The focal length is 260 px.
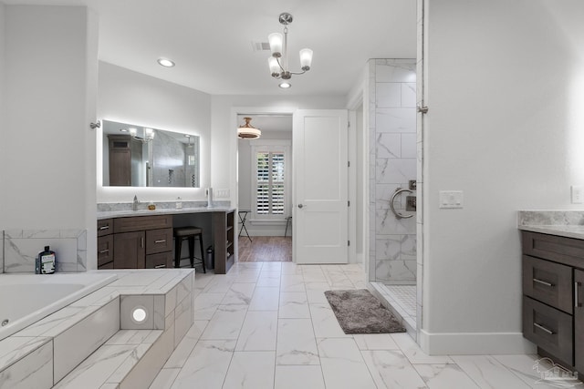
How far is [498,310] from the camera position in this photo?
1.74m

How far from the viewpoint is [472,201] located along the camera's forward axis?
68.6 inches

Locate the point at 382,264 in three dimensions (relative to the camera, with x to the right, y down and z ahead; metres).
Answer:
(1.04, 0.81, 2.98)

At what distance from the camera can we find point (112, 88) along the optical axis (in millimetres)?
3094

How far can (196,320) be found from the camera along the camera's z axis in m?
2.20

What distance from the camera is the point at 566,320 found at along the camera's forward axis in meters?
1.45

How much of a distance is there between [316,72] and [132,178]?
8.74 ft

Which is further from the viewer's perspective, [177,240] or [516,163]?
[177,240]

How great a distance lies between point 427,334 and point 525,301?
0.67 metres

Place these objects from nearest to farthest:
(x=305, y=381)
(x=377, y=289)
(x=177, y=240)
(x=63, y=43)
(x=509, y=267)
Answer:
1. (x=305, y=381)
2. (x=509, y=267)
3. (x=63, y=43)
4. (x=377, y=289)
5. (x=177, y=240)

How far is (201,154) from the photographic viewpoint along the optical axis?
3.88 metres

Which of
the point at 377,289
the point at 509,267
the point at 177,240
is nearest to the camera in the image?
the point at 509,267

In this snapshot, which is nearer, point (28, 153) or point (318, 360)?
point (318, 360)

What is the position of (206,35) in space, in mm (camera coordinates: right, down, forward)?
(-829, -1543, 2521)

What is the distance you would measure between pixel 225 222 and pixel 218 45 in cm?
210

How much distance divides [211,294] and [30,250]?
1522 millimetres

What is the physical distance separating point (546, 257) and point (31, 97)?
379 centimetres

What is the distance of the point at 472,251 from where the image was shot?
174 centimetres

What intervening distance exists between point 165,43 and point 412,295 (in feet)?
11.9

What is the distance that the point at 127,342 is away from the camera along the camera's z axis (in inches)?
58.6

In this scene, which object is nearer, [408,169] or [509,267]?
[509,267]

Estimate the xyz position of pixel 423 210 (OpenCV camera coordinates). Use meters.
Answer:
(0.91, 0.11, 1.78)

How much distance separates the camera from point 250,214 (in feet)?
21.2
